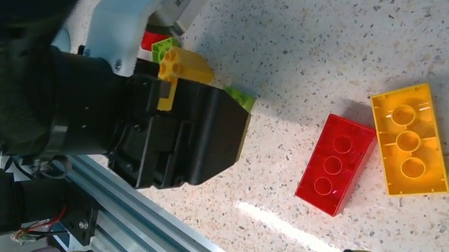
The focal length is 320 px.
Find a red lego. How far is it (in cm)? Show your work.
Pixel: (347, 142)
Edges: (318, 207), (355, 122)
Size in pixels = √((355 - 318)² + (207 - 122)²) = 93 px
Physical size ≈ 6.3 cm
Distance from the camera = focal length × physical size / size in pixels = 320 × 6.3 / 93 = 21.7 cm
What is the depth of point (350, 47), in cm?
22.6
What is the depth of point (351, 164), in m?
0.21
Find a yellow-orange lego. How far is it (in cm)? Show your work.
Pixel: (408, 135)
Edges: (398, 90), (419, 193)
Size in pixels = √((419 - 398)² + (193 - 90)²) = 105 px
Physical size ≈ 6.2 cm
Distance from the camera = focal length × physical size / size in pixels = 320 × 6.2 / 105 = 18.9 cm
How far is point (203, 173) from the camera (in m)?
0.19
